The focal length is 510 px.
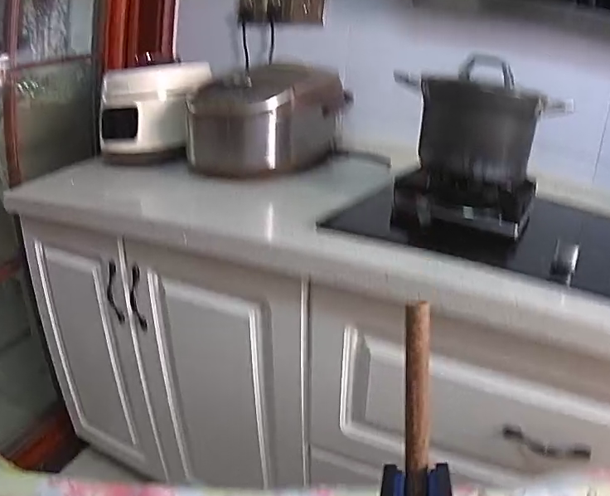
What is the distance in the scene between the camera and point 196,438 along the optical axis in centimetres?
99.7

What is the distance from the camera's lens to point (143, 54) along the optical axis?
4.616ft

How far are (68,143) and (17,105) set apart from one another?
0.737ft

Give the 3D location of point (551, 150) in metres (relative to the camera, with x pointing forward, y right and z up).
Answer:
(1.016, 0.521, 0.233)

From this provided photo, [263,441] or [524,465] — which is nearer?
[524,465]

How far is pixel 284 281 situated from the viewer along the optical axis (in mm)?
735

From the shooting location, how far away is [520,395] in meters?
0.61

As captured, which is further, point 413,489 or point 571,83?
point 571,83

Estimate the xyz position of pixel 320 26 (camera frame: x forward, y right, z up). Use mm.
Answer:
(1192, 13, 551)

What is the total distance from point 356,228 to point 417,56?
0.58 meters

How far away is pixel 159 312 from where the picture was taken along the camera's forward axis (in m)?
0.90

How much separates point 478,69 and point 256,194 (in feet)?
1.45

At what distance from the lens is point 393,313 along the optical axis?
663 mm

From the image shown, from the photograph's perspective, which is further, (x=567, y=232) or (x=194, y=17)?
(x=194, y=17)

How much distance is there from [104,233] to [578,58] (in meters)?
0.99

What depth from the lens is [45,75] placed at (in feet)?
4.03

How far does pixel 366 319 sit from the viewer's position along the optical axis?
68.8cm

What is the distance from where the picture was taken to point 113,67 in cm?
136.6

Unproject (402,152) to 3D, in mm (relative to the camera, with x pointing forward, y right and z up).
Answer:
(1174, 219, 228)

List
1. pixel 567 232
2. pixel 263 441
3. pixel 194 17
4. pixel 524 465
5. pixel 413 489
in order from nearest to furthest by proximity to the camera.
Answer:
pixel 413 489 < pixel 524 465 < pixel 567 232 < pixel 263 441 < pixel 194 17

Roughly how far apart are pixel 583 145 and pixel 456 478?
2.452 feet

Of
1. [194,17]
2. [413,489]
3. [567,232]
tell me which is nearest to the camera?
[413,489]

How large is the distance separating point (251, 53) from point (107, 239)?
66.6cm
